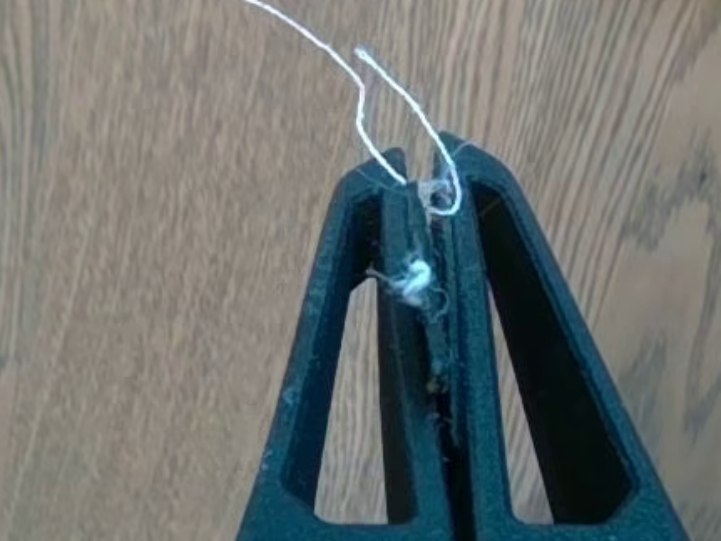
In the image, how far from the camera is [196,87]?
0.46 m

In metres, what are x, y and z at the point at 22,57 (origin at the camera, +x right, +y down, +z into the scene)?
(-0.146, -0.091, 0.460)

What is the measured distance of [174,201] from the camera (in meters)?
0.48

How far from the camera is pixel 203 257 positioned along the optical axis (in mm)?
492

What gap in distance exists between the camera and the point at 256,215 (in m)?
0.48

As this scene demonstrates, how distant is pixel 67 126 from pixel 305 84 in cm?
10.6

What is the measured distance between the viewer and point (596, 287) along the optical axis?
492 millimetres

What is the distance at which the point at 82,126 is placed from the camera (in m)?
0.47

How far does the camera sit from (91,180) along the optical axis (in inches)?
18.85

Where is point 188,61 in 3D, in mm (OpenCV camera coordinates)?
(-75, -89, 460)

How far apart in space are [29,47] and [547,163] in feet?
0.75

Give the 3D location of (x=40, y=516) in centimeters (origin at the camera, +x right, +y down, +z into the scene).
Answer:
(-16.1, 12.4, 54.0)

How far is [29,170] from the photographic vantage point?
1.565ft

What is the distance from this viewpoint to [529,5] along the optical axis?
45.1 cm

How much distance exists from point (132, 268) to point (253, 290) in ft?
0.18
